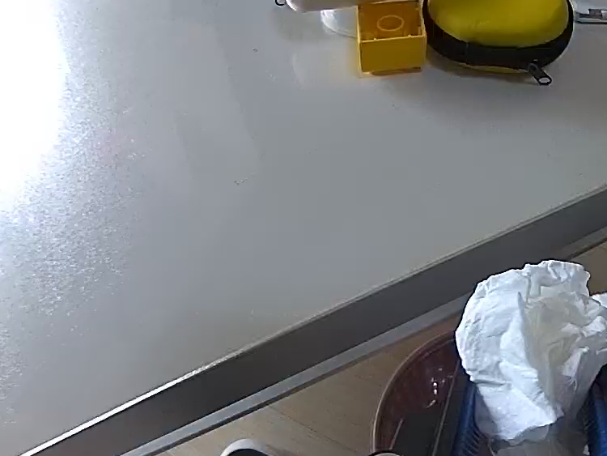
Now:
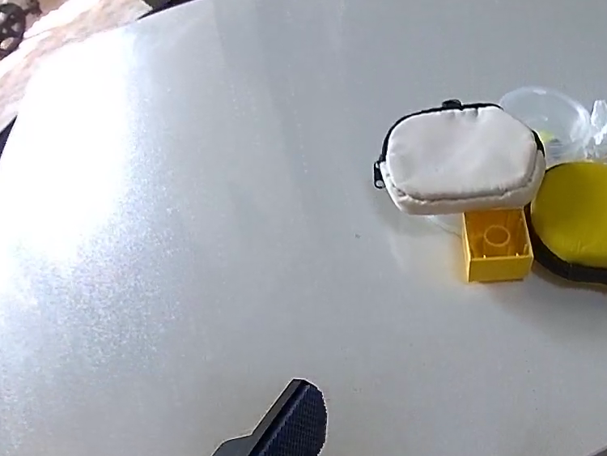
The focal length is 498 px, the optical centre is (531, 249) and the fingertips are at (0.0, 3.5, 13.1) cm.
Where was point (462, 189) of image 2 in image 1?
out of view
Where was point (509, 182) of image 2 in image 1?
out of view
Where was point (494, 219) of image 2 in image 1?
[388, 11]
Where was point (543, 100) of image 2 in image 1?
out of view
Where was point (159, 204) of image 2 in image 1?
[81, 60]
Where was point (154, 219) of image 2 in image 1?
[76, 72]
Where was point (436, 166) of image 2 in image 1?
out of view
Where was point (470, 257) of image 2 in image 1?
[361, 42]
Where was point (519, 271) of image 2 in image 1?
[416, 60]
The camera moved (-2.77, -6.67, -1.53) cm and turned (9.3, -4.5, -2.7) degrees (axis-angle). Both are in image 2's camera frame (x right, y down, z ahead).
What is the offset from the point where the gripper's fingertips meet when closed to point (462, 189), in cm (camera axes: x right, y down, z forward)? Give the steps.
Match in image 1: out of view, so can't triangulate
Depth by eye ~ 23.6 cm
Right of the camera = (x - centre x) * depth / focal length = (462 - 531) * 23.6 / 498 = -3.3 cm
Down from the camera = (y - centre y) * depth / focal length = (189 - 249) * 23.6 / 498 = -2.8 cm
Offset = (right, down, depth) - fingertips = (-3.3, -2.8, 23.6) - (0.0, 3.5, 13.1) = (-3.3, -6.3, 10.5) cm
Between the fingers? no
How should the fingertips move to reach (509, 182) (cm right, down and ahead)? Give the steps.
Match in image 1: out of view, so can't triangulate
Depth by eye ~ 23.9 cm
Right of the camera = (x - centre x) * depth / focal length = (509 - 531) * 23.9 / 498 = -1.1 cm
Down from the camera = (y - centre y) * depth / focal length = (182 - 249) * 23.9 / 498 = -3.2 cm
Offset = (right, down, depth) - fingertips = (-1.1, -3.2, 23.9) - (0.0, 3.5, 13.1) = (-1.1, -6.7, 10.8) cm
Between the fingers? no
